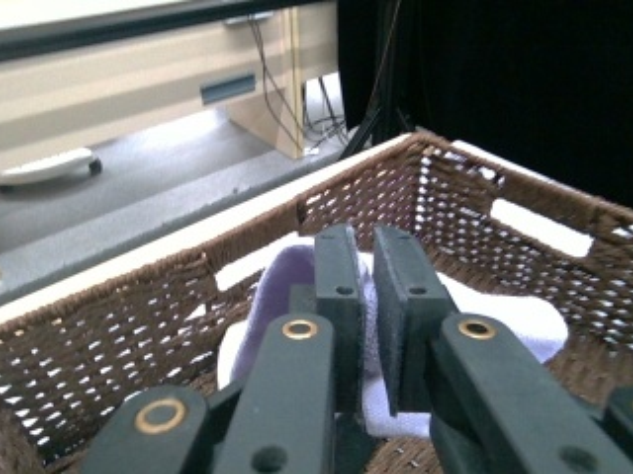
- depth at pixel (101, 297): 0.262 m
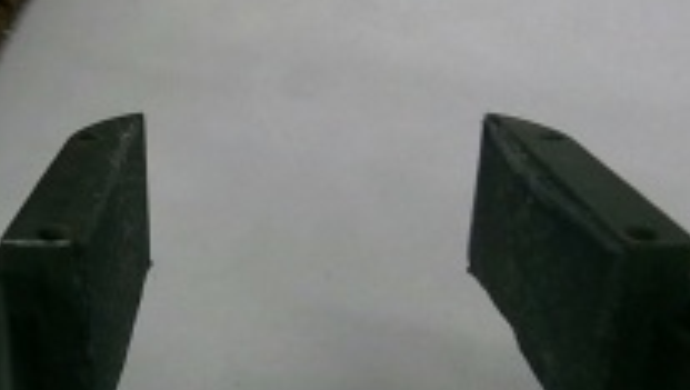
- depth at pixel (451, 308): 0.151 m
